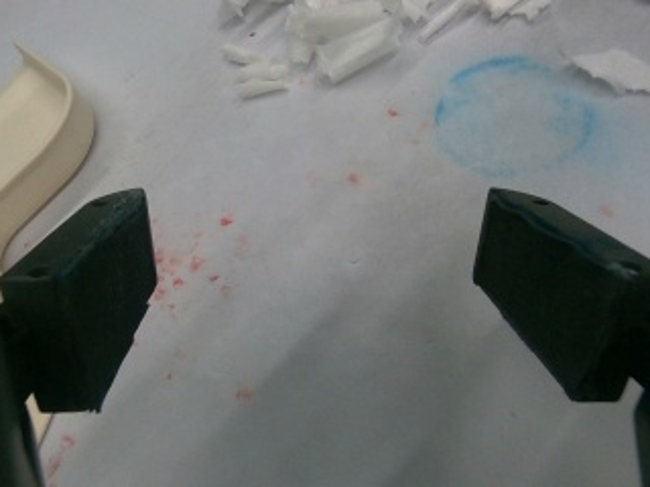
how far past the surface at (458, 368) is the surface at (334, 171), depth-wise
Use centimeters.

3.7

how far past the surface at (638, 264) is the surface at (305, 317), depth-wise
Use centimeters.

5.6

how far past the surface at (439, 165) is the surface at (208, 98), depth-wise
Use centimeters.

4.1

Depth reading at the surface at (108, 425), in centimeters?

12.6

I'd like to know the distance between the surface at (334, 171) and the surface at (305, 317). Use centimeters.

5.1

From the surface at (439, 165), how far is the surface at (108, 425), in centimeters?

12.8

